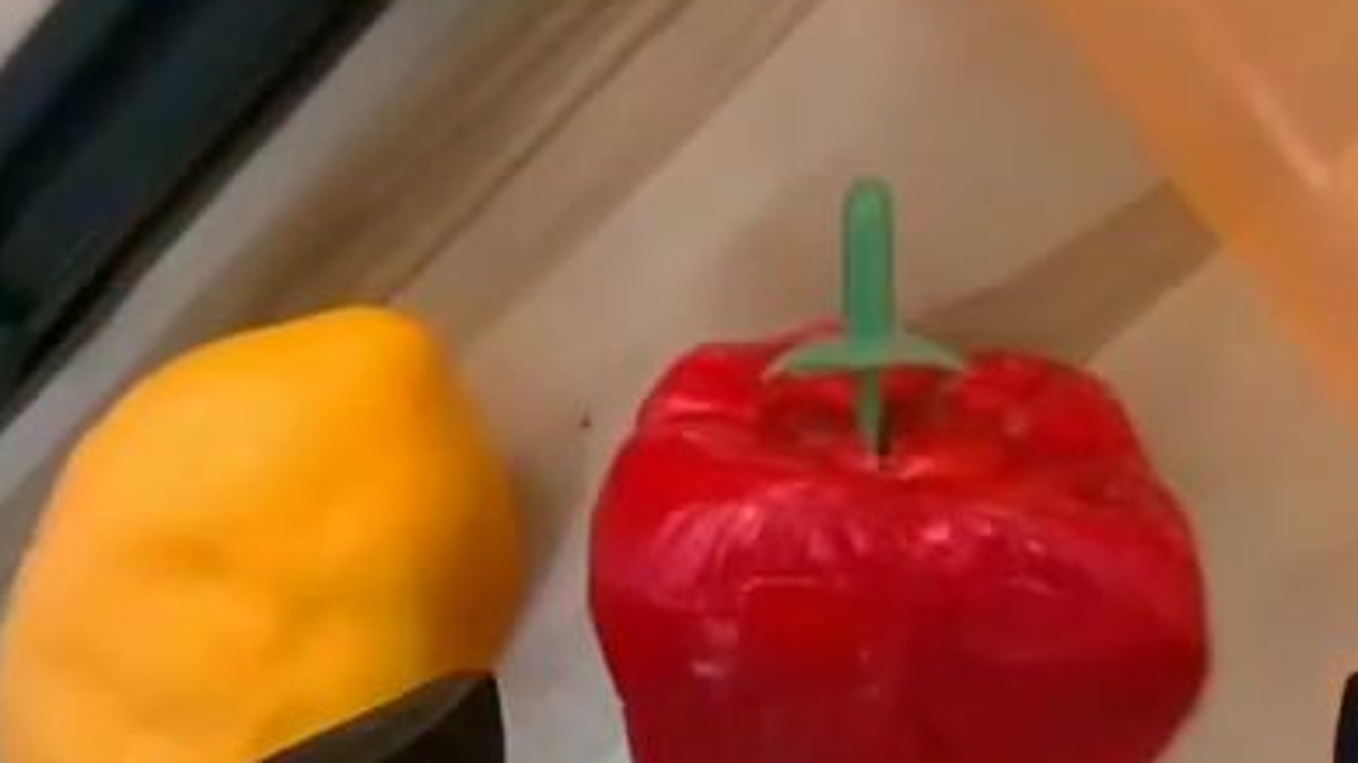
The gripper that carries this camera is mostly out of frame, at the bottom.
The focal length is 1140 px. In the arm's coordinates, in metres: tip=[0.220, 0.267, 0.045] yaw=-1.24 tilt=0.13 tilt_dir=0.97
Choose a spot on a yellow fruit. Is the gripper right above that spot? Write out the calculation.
Yellow fruit: at (267, 575)
Going straight down, the gripper lands at: (934, 731)
Gap right in the picture ≈ -0.064 m
Gap up in the picture ≈ 0.014 m
Picture right, in the arm's axes = (cos(yaw), sin(yaw)) = (cos(-1.24), sin(-1.24)) = (0.325, -0.946)
Picture up, in the arm's axes = (-sin(yaw), cos(yaw)) = (0.946, 0.325)
Move = gap right · picture right + gap up · picture up = -0.064 · (0.325, -0.946) + 0.014 · (0.946, 0.325) = (-0.008, 0.065) m
Target = tip + move = (0.220, 0.267) + (-0.008, 0.065) = (0.212, 0.332) m
Distance to move = √((-0.008)² + 0.065²) = 0.065 m
Lined up (within 0.02 m)? 0.065 ≥ 0.02, so no
